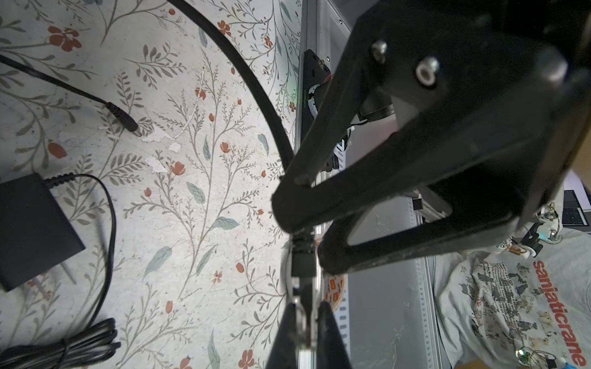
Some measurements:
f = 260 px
<question>Estimate depth: point [41, 343]. (in mm)</question>
<answer>159 millimetres</answer>
<question>Can you tell how far point [234, 331] is from the camera? (in mm)</question>
<answer>249 millimetres</answer>
<question>which is nearer, point [42, 69] or point [449, 250]</question>
<answer>point [449, 250]</answer>
<question>Estimate the real-world distance between point [428, 295] and point [126, 111]. (in mm)</question>
<answer>829 millimetres</answer>
